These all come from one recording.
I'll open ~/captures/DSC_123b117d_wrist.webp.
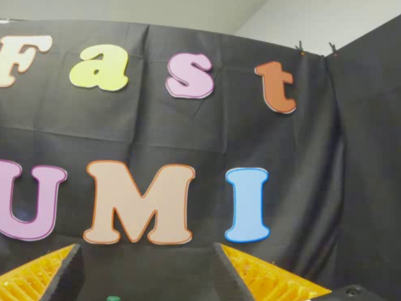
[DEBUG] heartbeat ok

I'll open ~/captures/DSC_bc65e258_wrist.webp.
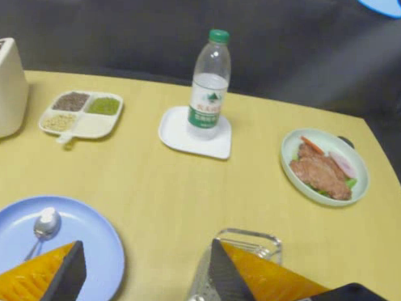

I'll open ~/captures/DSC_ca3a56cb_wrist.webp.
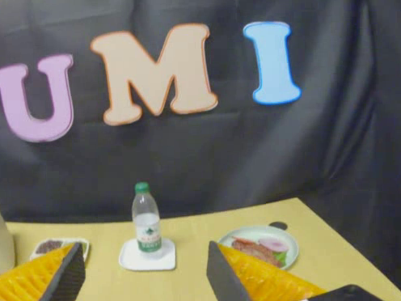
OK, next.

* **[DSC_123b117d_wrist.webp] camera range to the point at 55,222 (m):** 0.757
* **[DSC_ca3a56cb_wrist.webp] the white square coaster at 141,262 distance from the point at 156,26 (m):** 0.782
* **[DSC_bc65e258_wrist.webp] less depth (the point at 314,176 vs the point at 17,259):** point at 17,259
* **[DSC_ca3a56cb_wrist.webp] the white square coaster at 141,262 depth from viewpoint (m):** 0.596
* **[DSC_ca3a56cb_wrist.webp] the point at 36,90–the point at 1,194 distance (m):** 0.490
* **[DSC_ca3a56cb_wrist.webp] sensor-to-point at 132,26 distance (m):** 0.732
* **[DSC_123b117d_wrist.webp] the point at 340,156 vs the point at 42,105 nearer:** point at 42,105
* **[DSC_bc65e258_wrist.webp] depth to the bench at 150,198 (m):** 0.406
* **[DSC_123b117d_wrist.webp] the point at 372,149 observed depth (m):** 0.915
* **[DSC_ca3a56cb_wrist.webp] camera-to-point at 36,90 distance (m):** 0.733
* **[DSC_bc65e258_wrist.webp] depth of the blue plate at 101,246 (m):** 0.316
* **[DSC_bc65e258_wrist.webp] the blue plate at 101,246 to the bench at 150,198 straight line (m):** 0.121
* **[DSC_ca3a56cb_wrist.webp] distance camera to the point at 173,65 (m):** 0.776
